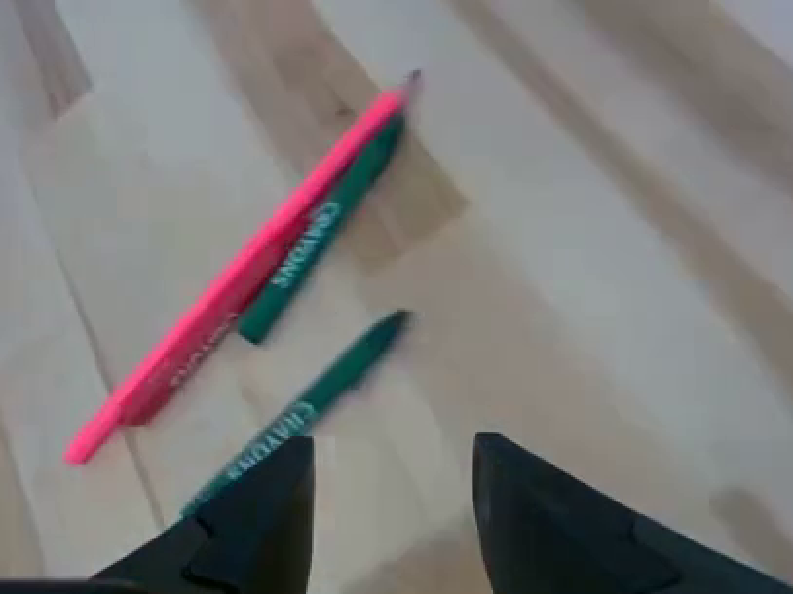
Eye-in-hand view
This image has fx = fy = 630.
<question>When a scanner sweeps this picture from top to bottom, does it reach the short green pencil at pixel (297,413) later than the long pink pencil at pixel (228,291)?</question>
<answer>yes</answer>
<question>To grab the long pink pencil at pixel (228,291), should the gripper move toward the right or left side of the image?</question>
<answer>left</answer>
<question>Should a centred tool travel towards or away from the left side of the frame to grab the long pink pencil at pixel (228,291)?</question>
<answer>towards</answer>
